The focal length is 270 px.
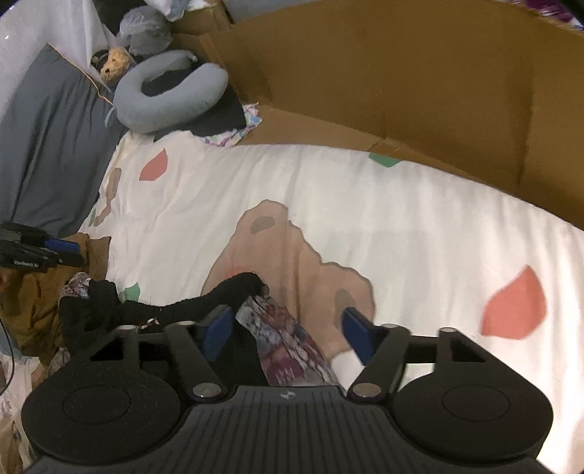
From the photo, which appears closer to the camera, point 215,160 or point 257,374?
point 257,374

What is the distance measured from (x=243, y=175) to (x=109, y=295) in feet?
0.855

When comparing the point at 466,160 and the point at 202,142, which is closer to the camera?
the point at 466,160

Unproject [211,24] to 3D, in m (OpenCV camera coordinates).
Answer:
(-0.159, -0.456, 0.402)

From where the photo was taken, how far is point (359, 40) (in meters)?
0.254

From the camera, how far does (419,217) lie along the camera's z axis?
24.7 centimetres

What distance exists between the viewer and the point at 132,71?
0.489 metres

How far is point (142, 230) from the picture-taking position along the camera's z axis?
423mm

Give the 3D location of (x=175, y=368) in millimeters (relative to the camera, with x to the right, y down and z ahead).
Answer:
(-32, 34, 67)

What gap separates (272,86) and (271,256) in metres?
0.381

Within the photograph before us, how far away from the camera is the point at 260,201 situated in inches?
13.48

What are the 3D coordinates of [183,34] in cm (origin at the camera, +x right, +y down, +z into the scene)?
(-24.4, -49.5, 45.3)

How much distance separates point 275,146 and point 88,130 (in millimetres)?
487

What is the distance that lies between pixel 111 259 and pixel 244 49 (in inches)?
18.59

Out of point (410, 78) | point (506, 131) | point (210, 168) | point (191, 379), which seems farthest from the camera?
point (210, 168)

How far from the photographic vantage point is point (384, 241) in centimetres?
25.0

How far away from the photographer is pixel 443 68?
201 mm

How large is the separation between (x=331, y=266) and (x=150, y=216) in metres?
0.335

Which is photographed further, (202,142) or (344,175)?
(202,142)

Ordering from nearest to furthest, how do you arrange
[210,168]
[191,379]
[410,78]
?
[191,379]
[410,78]
[210,168]

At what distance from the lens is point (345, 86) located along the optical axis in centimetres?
34.3

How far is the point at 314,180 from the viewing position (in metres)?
0.326

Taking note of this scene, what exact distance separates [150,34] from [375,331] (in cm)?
72.5
